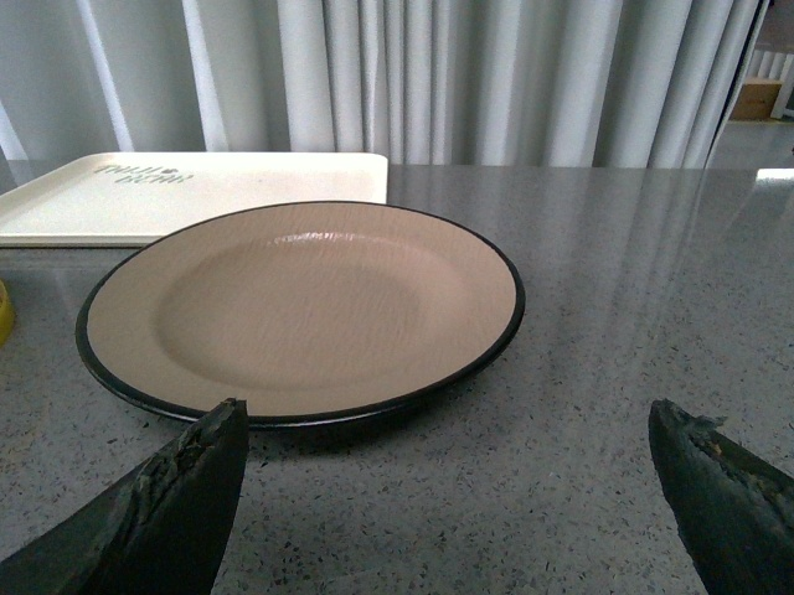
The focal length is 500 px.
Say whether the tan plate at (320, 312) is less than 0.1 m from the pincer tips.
no
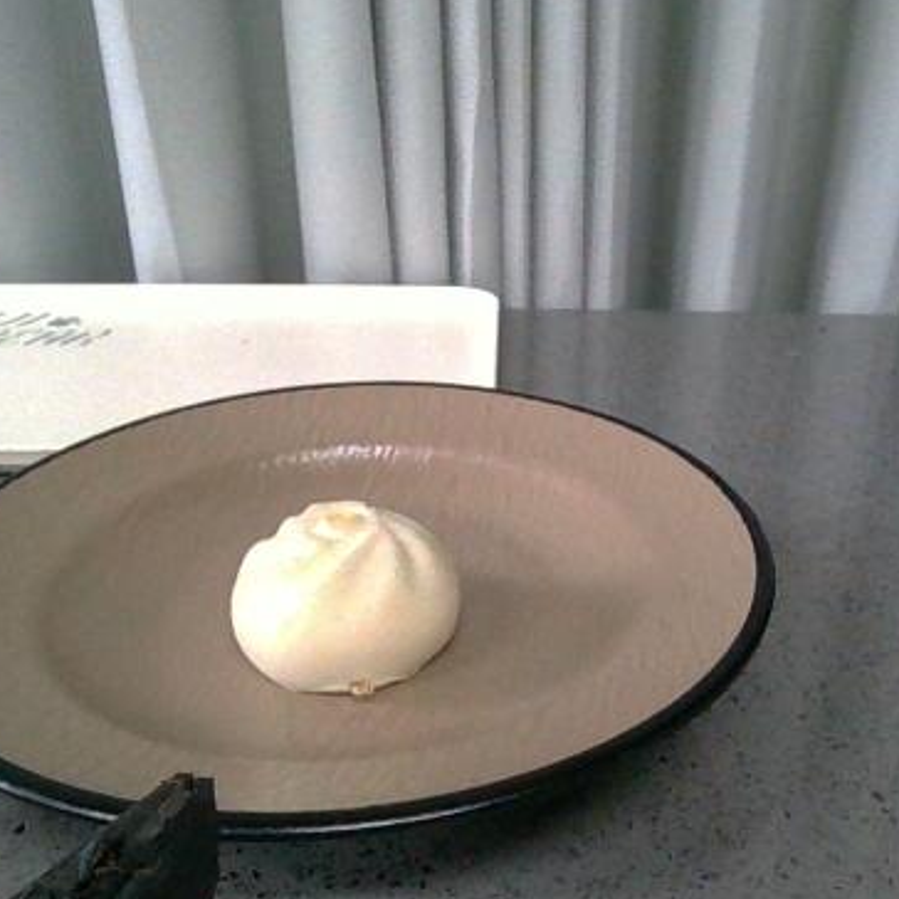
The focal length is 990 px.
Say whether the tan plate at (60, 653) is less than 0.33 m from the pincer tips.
yes
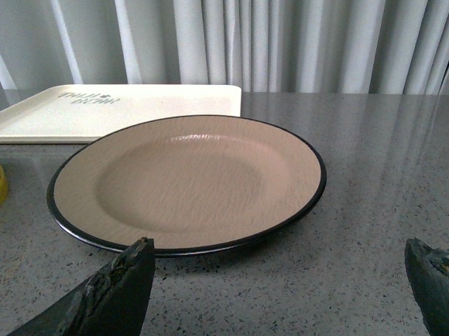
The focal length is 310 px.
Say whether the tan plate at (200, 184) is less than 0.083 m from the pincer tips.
no
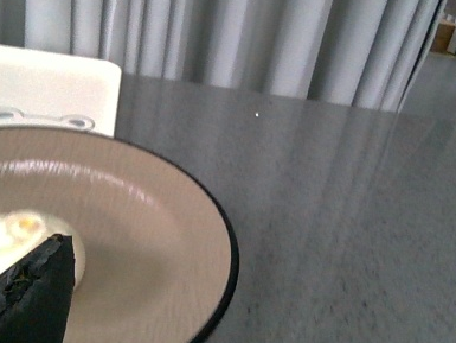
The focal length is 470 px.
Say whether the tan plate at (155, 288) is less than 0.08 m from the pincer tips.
no
